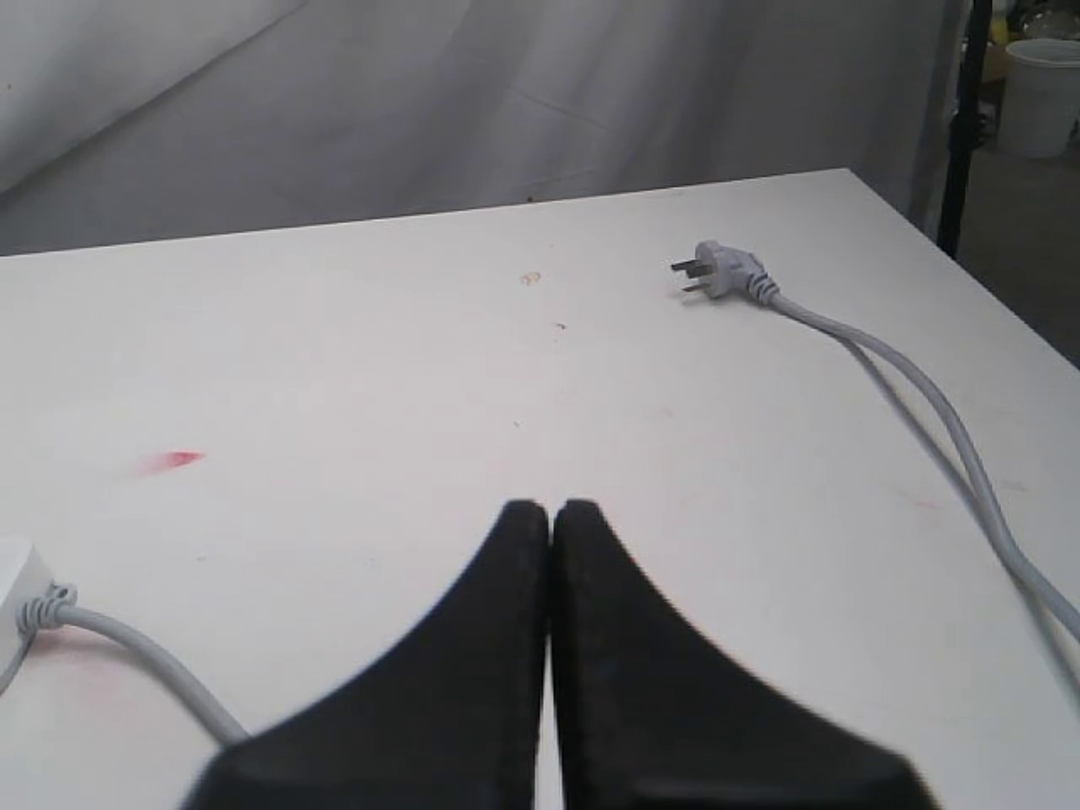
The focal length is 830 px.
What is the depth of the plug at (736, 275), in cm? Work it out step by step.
Actual size ≈ 5.9 cm
Edges: (683, 261), (776, 286)
Apparent size = √((776 − 683)² + (286 − 261)²) = 96 px
Depth = focal length × actual size / apparent size = 830 × 5.9 / 96 = 51.0 cm
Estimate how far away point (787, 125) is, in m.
0.950
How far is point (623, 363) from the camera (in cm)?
47.3
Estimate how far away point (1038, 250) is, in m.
2.077
